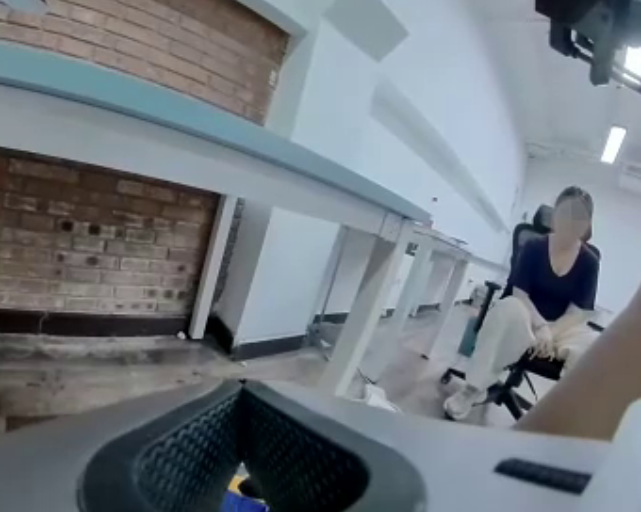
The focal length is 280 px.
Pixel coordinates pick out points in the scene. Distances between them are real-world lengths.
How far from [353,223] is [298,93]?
796mm

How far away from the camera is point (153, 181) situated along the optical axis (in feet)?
2.774

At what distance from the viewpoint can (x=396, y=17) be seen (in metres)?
1.008

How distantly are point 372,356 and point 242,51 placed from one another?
1.455 meters

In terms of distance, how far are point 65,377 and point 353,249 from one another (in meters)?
1.570

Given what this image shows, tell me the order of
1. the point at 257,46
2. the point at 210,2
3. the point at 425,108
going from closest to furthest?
1. the point at 210,2
2. the point at 257,46
3. the point at 425,108

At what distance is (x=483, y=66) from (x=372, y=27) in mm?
2121

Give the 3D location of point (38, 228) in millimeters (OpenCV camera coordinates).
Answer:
(-864, -78, 605)

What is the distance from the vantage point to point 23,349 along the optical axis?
1.911 ft

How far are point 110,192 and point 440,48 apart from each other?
2.250 m

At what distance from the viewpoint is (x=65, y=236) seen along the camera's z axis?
67.6 cm

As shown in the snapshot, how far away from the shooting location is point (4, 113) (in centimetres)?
10.8

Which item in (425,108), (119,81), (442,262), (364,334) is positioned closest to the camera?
(119,81)

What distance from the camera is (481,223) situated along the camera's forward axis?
12.727 ft

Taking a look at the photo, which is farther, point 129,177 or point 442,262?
point 442,262

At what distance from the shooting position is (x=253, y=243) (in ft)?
3.548

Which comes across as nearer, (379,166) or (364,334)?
(364,334)

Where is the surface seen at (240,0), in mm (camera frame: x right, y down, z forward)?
(-236, -948, 797)

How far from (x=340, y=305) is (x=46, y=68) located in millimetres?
1883

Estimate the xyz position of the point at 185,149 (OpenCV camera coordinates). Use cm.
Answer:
(-11.7, -9.7, 22.3)

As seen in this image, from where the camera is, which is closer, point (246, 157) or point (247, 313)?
point (246, 157)

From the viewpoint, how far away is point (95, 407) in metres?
0.576

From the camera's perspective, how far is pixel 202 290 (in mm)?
1075
